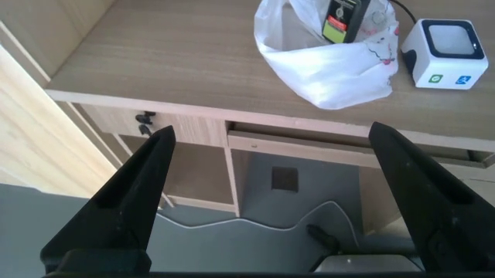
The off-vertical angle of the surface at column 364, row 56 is 45 deg.
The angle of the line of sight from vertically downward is 34 deg.
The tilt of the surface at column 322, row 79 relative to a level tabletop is 63 deg.
